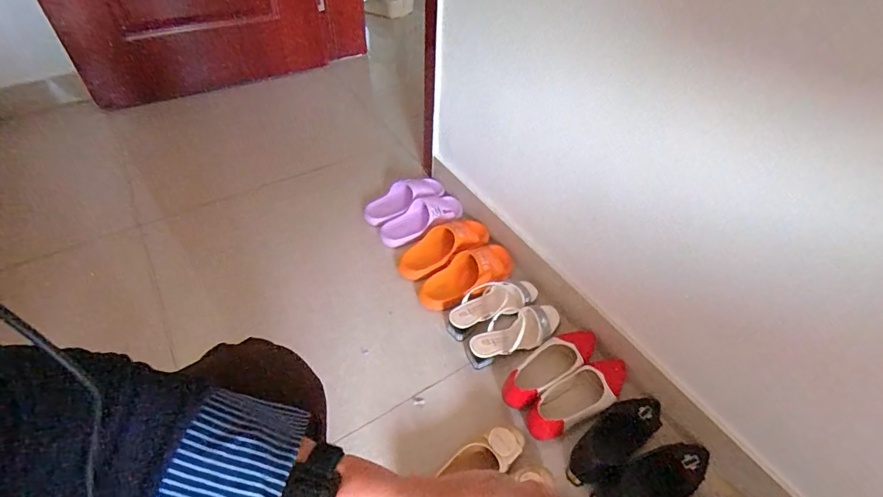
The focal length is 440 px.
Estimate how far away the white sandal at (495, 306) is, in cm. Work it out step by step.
Opposite edges: (447, 327), (531, 283)
Physical span across the view ≈ 21.5 cm
Span in pixels = √((531 − 447)² + (327 − 283)²) = 95 px
Depth = focal length × physical span ÷ span in pixels = 440 × 21.5 ÷ 95 = 99.6 cm
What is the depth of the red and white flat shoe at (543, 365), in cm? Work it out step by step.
Opposite edges: (503, 400), (592, 332)
Physical span across the view ≈ 23.2 cm
Span in pixels = √((592 − 503)² + (400 − 332)²) = 112 px
Depth = focal length × physical span ÷ span in pixels = 440 × 23.2 ÷ 112 = 91.1 cm
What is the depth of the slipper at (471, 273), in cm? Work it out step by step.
Opposite edges: (418, 301), (509, 253)
Physical span across the view ≈ 24.6 cm
Span in pixels = √((509 − 418)² + (301 − 253)²) = 103 px
Depth = focal length × physical span ÷ span in pixels = 440 × 24.6 ÷ 103 = 105.1 cm
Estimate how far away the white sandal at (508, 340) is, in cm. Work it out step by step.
Opposite edges: (470, 361), (557, 311)
Physical span across the view ≈ 21.8 cm
Span in pixels = √((557 − 470)² + (361 − 311)²) = 100 px
Depth = focal length × physical span ÷ span in pixels = 440 × 21.8 ÷ 100 = 95.9 cm
